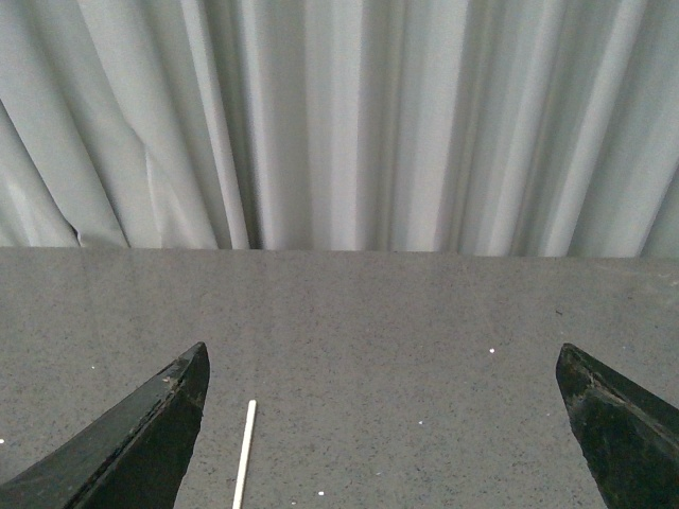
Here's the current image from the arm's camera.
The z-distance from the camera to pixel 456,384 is 0.46 meters.
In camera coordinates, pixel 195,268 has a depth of 0.66 meters.
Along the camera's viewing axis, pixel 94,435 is 0.07 meters out.
